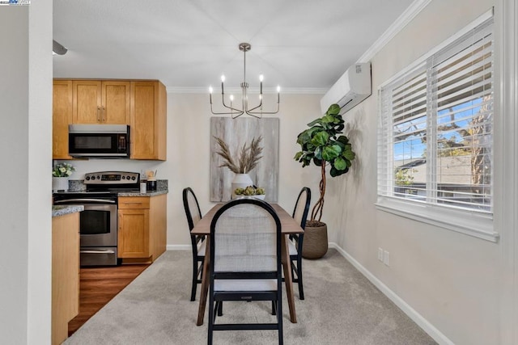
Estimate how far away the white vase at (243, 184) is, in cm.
277.1
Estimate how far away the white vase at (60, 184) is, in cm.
378.8
